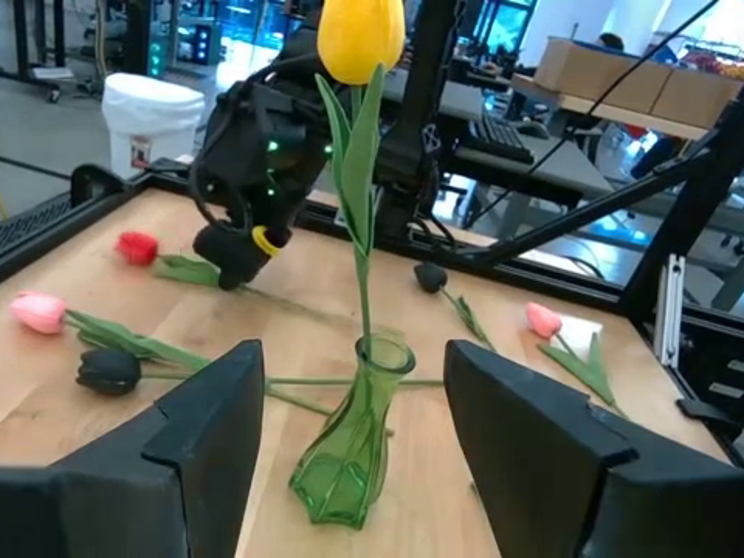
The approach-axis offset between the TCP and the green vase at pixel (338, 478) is 17.0 centimeters.
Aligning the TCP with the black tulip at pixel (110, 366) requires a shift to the left.
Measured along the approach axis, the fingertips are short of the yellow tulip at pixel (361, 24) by 10.7 centimeters.
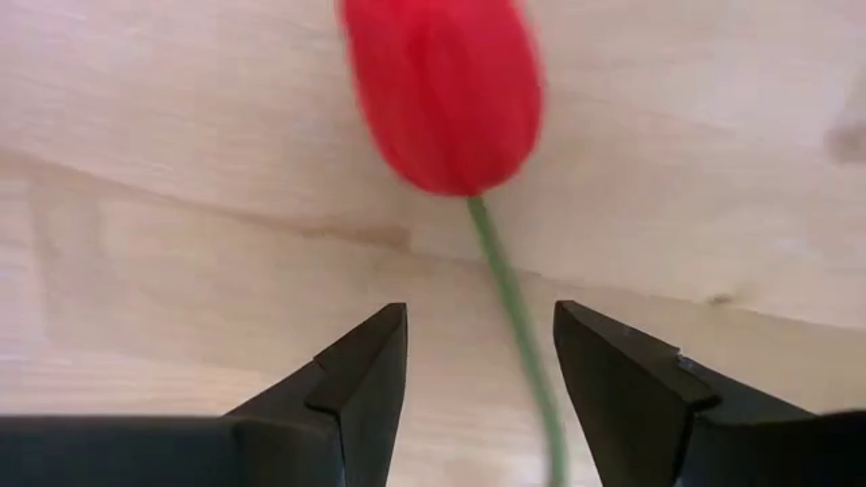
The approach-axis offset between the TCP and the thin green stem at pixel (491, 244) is 1.7 centimeters.
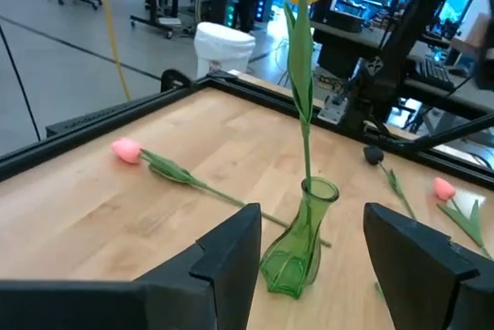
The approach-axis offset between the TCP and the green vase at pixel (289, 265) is 17.2 centimeters.
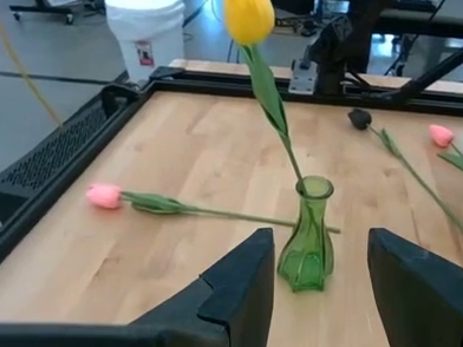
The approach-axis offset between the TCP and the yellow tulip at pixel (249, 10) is 16.2 centimeters.
